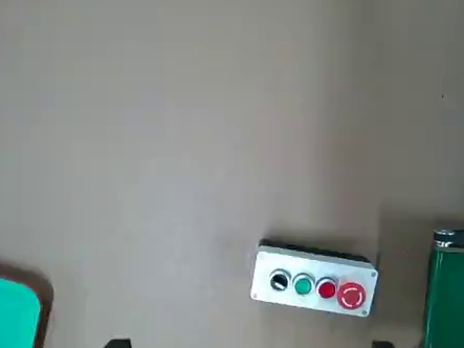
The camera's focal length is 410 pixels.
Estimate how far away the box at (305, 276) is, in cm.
57.0
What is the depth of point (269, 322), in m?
0.647
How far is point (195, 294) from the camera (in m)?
0.636
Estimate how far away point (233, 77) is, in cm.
57.8
